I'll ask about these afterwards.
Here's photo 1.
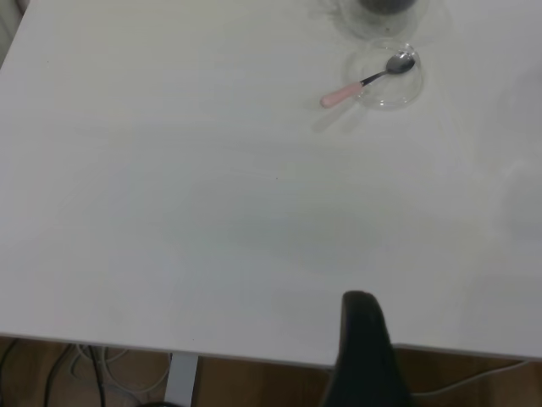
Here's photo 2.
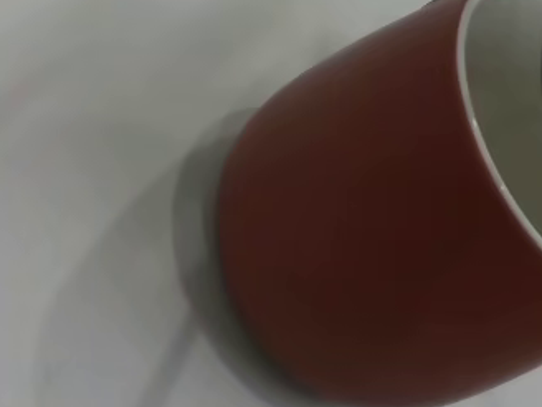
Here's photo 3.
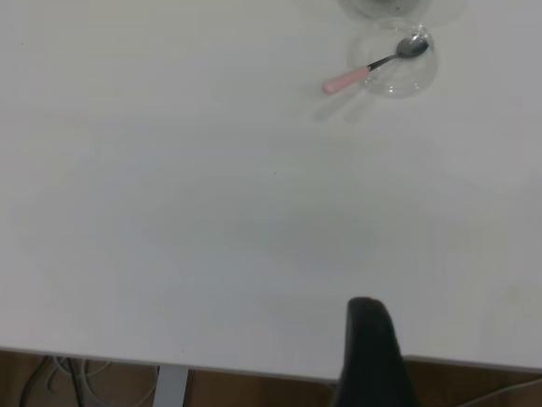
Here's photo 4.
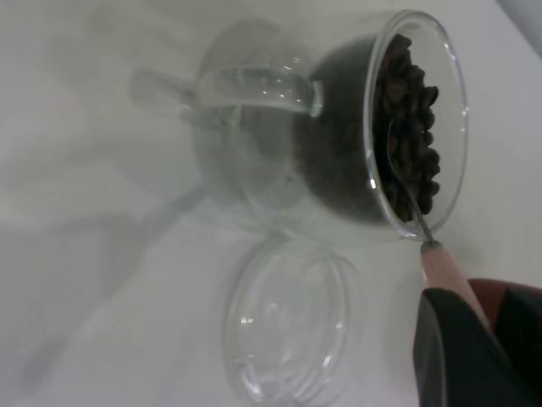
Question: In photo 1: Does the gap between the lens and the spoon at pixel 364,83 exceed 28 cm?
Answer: yes

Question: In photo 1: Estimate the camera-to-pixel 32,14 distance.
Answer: approx. 62.3 cm

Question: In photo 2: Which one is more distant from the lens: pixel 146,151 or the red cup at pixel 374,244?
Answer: pixel 146,151

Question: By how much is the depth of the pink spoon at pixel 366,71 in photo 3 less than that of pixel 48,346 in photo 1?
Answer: 73.4 cm

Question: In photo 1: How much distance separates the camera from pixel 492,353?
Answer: approx. 45.3 cm

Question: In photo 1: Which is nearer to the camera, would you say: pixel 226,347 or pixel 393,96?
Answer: pixel 226,347

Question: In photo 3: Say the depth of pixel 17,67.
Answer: approx. 58.3 cm

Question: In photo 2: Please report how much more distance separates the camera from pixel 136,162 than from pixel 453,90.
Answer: approx. 5.6 cm

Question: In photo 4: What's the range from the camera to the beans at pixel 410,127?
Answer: approx. 20.8 cm

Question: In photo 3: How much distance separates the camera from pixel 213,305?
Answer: approx. 47.6 cm

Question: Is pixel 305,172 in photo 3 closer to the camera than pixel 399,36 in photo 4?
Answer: no

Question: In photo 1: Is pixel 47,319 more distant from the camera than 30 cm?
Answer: yes

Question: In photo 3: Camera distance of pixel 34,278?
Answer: approx. 48.8 cm

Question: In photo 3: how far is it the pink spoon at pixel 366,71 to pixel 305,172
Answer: approx. 12.8 cm

